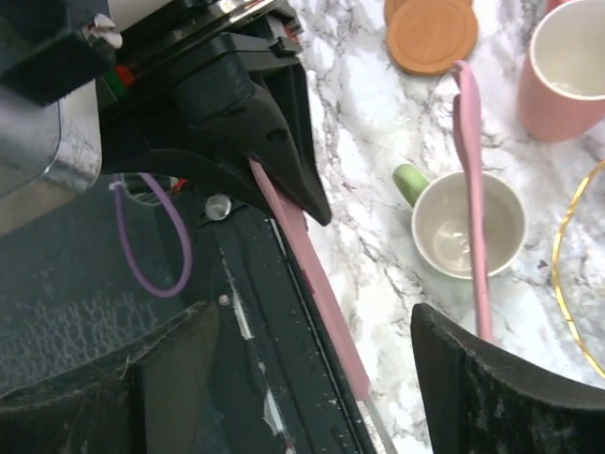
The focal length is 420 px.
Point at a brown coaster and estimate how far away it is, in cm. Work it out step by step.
Position in the image: (433, 29)
Edge pixels: (387, 35), (476, 35)
Size in the image = 476 - 387 = 89 px
True size ~ 8.8 cm
Depth = focal length * true size / size in the image = 420 * 8.8 / 89 = 41.5 cm
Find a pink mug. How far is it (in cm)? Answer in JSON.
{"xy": [595, 44], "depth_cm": 33.5}
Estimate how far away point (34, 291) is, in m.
0.508
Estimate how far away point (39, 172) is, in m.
0.069
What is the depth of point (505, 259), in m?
0.308
